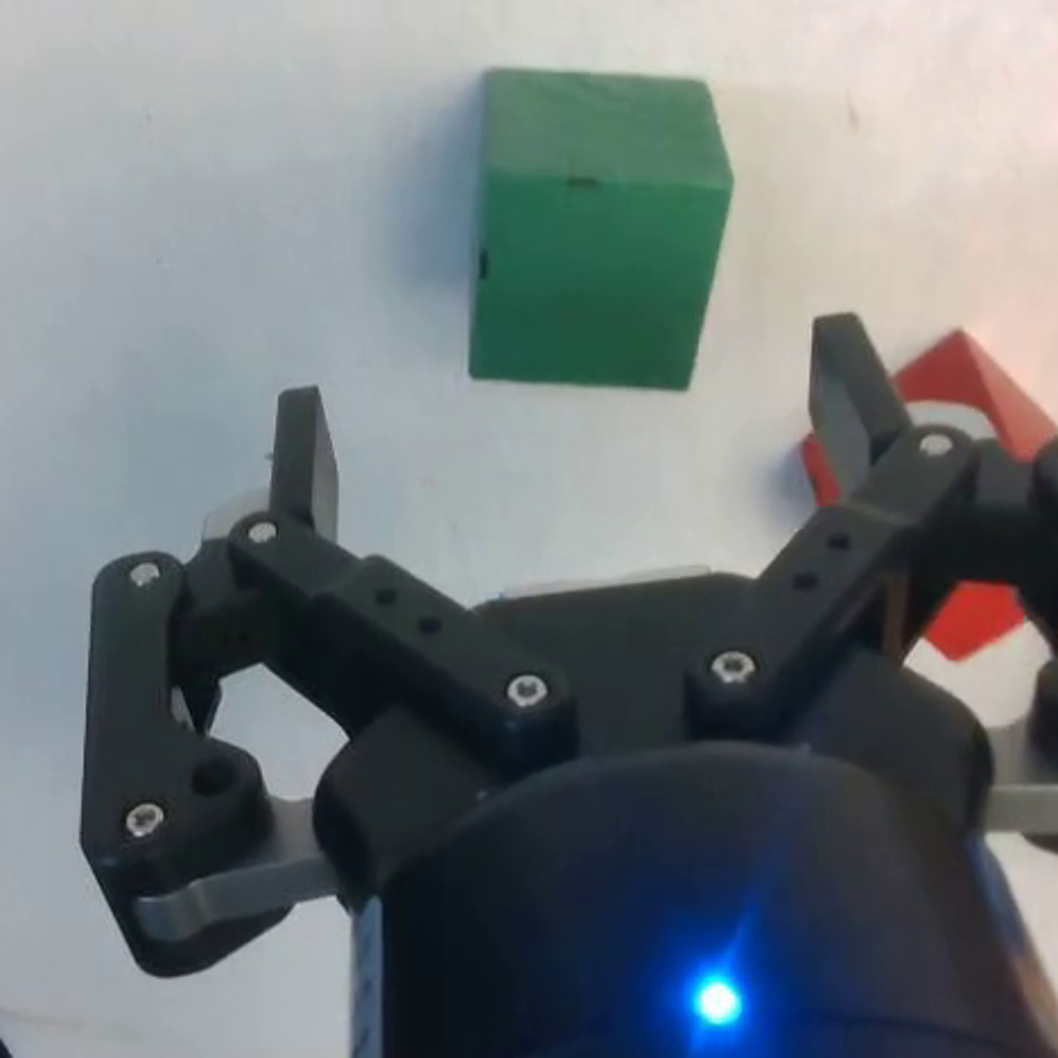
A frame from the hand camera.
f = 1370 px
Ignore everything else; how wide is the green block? 4.8 cm
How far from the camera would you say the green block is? 27.6 cm
